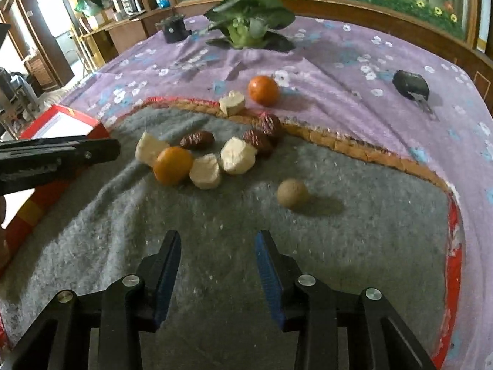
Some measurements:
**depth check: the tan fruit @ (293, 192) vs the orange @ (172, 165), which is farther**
the orange

